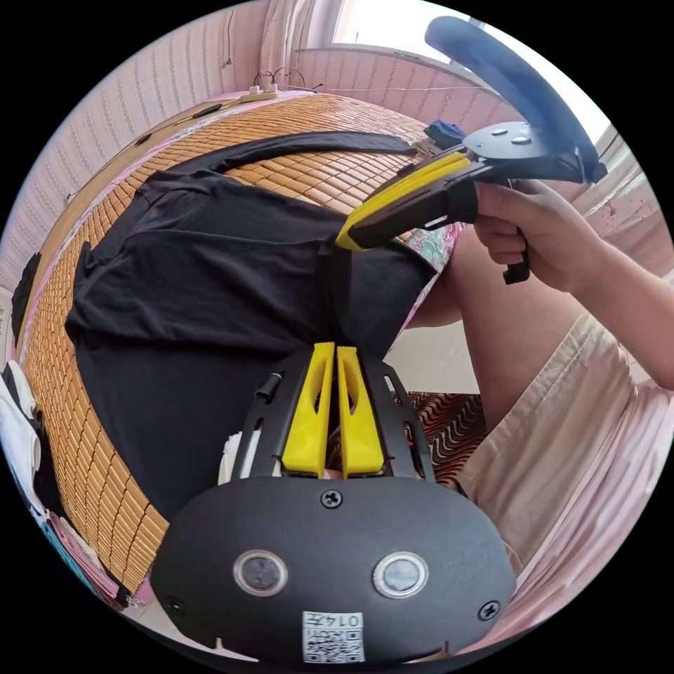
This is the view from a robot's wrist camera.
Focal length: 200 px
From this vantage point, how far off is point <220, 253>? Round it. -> Around 17 cm.
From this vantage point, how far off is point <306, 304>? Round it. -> Around 17 cm.
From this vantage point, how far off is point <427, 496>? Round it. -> Around 4 cm.
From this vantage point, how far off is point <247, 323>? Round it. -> Around 16 cm.
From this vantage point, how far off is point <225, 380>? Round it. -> Around 15 cm.
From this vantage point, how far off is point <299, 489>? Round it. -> Around 5 cm.
